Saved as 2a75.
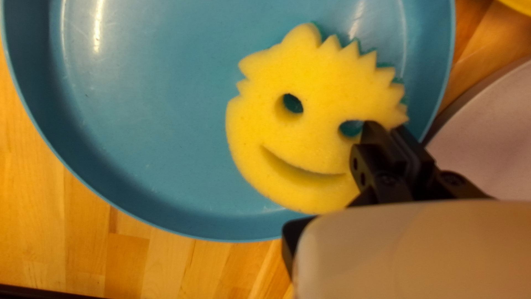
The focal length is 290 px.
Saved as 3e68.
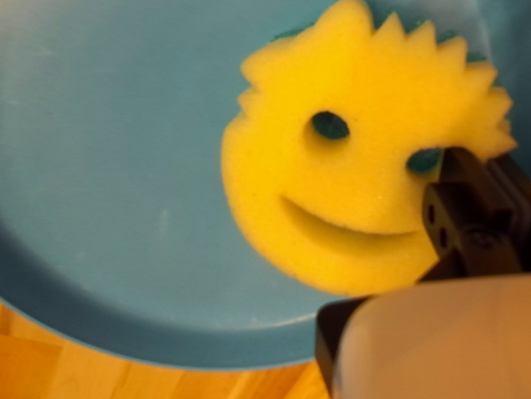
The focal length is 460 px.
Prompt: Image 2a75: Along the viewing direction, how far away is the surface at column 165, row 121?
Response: approx. 8.0 inches

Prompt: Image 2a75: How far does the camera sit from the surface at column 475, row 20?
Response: approx. 7.2 inches

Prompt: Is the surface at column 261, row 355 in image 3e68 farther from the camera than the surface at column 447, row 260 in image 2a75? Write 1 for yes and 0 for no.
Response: 1

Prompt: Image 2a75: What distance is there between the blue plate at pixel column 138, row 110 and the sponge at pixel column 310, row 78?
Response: approx. 4.7 inches

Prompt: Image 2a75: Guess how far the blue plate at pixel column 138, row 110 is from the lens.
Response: approx. 7.9 inches

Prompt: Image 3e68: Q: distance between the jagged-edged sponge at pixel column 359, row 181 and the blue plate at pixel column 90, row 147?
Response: approx. 4.5 inches

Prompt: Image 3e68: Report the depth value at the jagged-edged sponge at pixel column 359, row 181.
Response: approx. 6.2 inches

